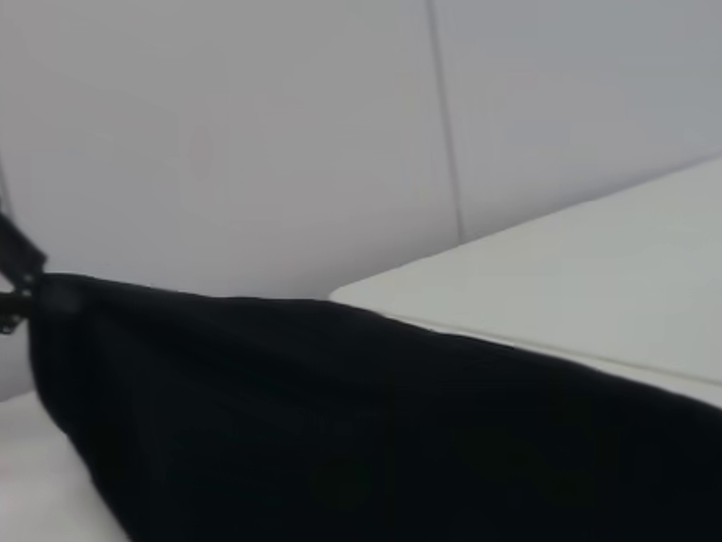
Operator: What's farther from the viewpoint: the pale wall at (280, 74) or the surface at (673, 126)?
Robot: The surface at (673, 126)
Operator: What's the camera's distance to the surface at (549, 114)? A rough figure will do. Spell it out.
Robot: One hundred three centimetres
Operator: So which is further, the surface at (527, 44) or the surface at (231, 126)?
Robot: The surface at (527, 44)
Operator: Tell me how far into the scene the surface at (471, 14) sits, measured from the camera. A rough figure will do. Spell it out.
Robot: Ninety-seven centimetres
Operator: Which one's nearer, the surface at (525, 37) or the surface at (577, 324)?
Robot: The surface at (577, 324)
